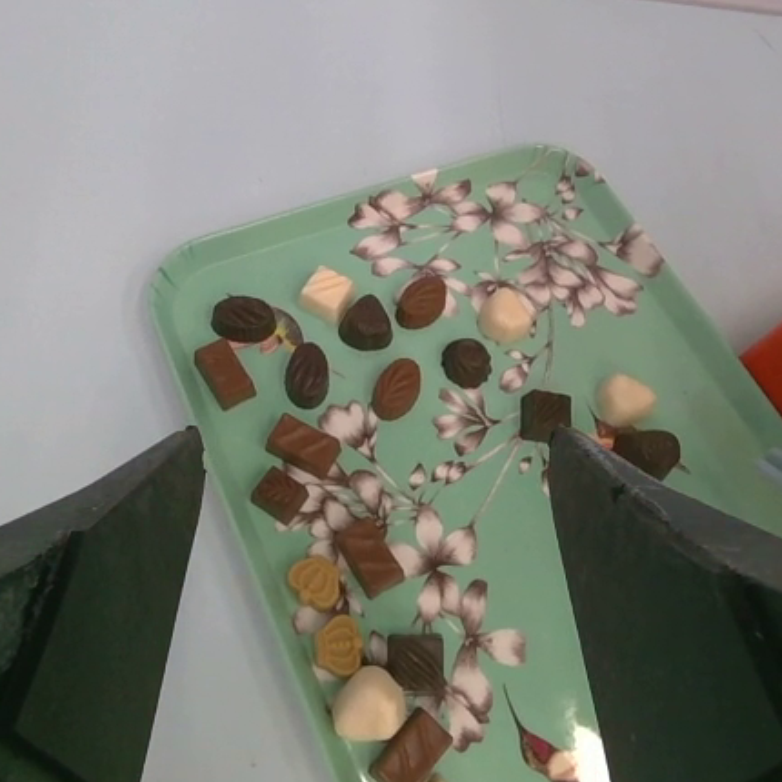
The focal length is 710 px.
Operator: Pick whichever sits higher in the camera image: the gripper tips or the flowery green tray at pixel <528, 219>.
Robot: the flowery green tray at pixel <528, 219>
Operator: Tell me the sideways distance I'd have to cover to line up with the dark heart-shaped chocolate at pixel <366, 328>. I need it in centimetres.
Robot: 0.7 to the left
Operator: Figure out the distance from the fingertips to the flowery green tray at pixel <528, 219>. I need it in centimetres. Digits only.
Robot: 35.5
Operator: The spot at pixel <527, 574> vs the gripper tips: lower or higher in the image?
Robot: lower
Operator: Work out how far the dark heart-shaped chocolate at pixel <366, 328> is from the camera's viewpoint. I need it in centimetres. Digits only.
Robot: 40.0
